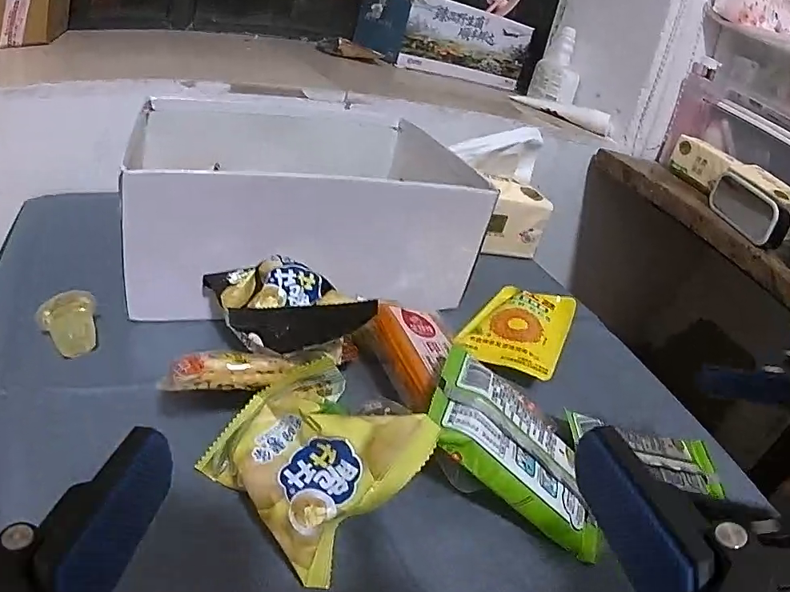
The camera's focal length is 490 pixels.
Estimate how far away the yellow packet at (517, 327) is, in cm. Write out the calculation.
True size ≈ 8.4 cm
Opposite edges: (475, 315), (565, 341)
Size in pixels = √((565 − 475)² + (341 − 315)²) = 94 px
Distance from the camera = focal length × true size / size in pixels = 490 × 8.4 / 94 = 43.8 cm
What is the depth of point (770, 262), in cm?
51.3
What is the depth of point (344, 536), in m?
0.24
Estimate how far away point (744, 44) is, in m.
0.69
